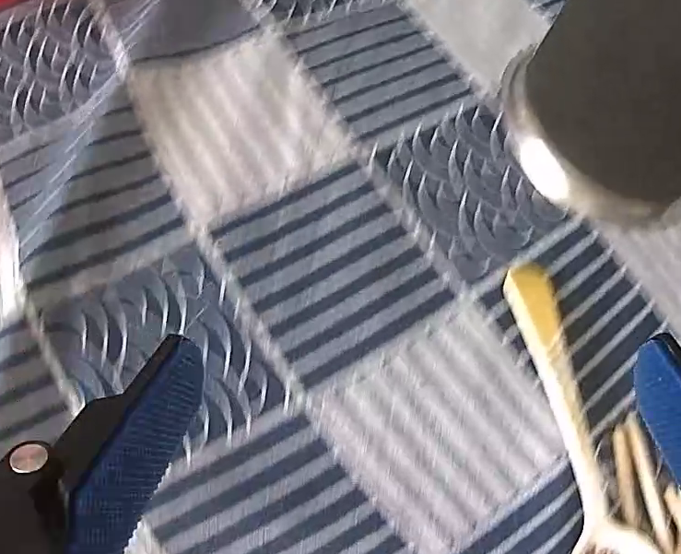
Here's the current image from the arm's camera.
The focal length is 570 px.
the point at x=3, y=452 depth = 17.0 cm
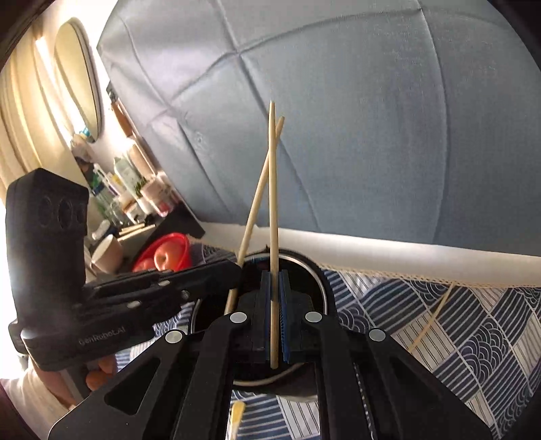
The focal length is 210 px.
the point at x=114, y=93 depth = 34.0 cm
